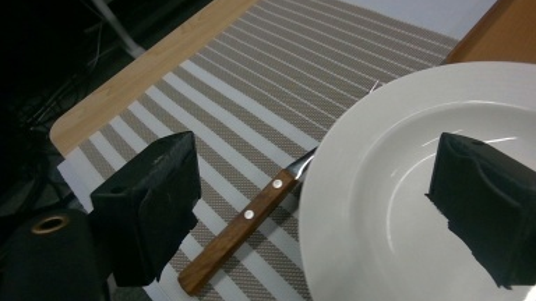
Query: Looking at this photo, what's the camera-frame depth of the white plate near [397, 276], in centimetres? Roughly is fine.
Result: Approximately 17 cm.
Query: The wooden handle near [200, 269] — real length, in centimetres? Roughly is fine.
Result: Approximately 10 cm.
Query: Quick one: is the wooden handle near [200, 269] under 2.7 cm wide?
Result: Yes.
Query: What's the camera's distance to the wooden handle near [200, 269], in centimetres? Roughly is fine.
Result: Approximately 19 cm.
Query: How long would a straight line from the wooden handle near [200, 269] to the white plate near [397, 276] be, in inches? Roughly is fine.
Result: Approximately 5 in.
